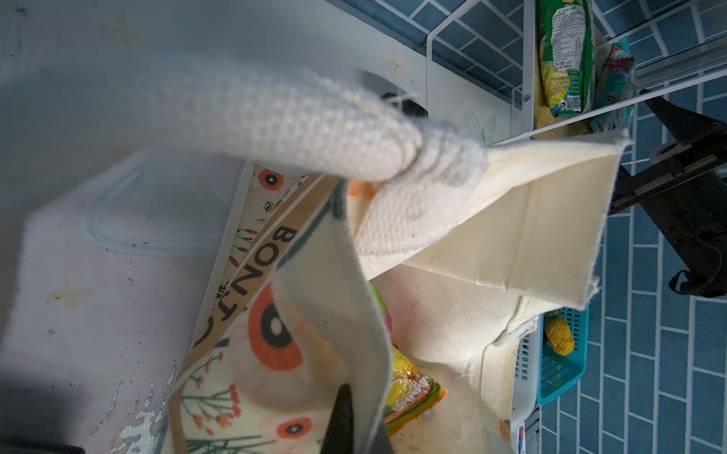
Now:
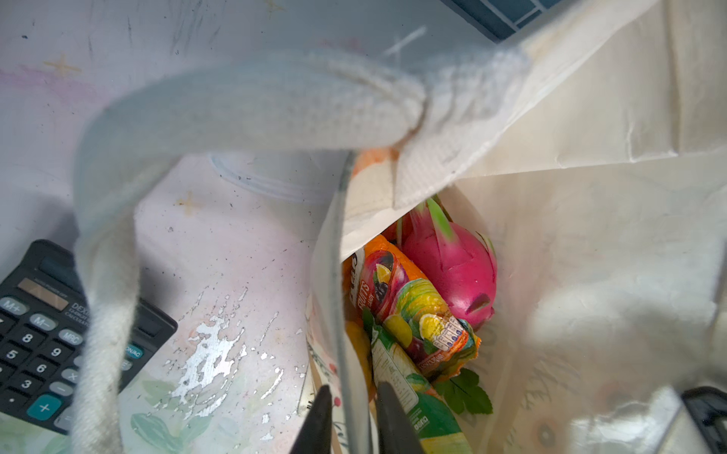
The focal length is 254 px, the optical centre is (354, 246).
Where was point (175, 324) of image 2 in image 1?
[80, 449]
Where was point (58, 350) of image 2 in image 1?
out of view
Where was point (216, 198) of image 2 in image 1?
[106, 277]
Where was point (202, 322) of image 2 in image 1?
[126, 425]
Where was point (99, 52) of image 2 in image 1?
out of view
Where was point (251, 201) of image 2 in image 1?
[156, 267]
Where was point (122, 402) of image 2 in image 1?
out of view
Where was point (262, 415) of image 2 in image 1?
out of view
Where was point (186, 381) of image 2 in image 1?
out of view
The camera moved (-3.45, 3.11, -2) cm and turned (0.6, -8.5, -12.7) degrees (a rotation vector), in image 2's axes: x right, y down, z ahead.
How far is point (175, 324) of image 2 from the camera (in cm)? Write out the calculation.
Same point in image 1: (80, 449)
Lens distortion: small, but non-square pixels can throw off triangulation
Depth ≈ 23.7 cm
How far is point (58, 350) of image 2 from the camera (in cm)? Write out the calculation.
Same point in image 1: out of view, so can't triangulate
Depth ≈ 21.9 cm
